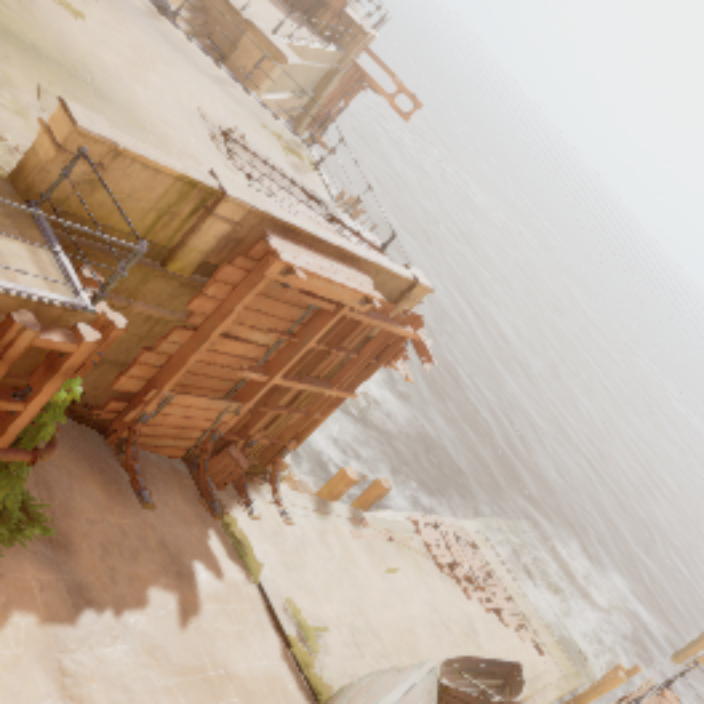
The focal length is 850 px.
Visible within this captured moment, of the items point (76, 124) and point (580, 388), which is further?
point (580, 388)

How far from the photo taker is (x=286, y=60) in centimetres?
2550

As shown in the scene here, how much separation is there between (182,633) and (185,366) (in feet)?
13.5

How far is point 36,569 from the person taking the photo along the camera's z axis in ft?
37.5

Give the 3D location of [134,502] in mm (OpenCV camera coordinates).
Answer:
(-3331, 2462, 14033)

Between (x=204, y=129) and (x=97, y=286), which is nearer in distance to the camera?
(x=97, y=286)

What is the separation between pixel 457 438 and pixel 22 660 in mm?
30080

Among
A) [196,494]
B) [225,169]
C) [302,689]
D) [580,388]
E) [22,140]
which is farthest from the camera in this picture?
[580,388]

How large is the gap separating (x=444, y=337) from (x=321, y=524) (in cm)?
3100

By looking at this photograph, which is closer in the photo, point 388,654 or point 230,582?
point 230,582

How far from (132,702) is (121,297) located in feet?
18.2

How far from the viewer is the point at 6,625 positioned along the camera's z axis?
34.4 ft

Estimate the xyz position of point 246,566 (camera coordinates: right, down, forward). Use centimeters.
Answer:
(-179, 391, 1545)

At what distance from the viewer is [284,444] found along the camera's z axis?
18048 millimetres

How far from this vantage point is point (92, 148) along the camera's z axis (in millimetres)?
10721

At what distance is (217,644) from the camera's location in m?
13.2

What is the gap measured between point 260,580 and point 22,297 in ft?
25.3

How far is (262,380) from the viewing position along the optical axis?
1563cm

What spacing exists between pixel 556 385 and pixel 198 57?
45943 millimetres

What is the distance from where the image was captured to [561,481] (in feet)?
151

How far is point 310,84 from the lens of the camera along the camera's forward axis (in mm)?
35675

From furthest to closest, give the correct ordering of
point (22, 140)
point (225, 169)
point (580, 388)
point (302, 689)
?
point (580, 388) → point (225, 169) → point (302, 689) → point (22, 140)

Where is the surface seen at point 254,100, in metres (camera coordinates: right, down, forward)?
(-2.19, -6.10, 22.33)
